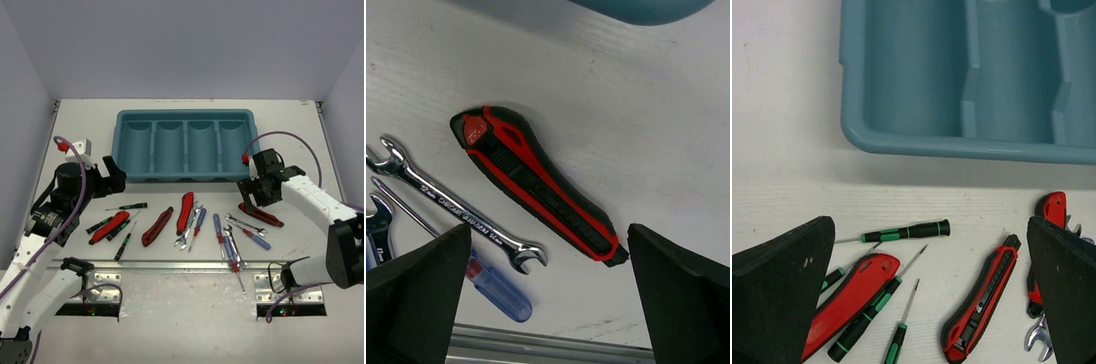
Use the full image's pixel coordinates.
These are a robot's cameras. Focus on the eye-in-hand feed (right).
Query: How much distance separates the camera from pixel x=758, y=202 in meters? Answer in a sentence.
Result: From the viewpoint of this photo, pixel x=758, y=202 is 0.342 m away.
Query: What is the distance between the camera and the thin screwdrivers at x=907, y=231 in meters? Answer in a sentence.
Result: The thin screwdrivers at x=907, y=231 appears at a camera distance of 0.357 m.
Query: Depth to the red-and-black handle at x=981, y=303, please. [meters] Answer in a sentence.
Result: The depth of the red-and-black handle at x=981, y=303 is 0.351 m.
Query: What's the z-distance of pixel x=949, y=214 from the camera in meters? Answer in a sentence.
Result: The range from the camera to pixel x=949, y=214 is 0.385 m.
